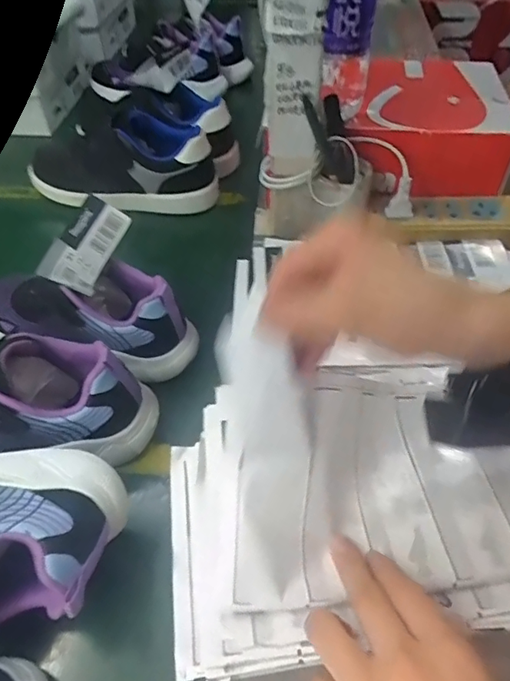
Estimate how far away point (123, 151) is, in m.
0.549
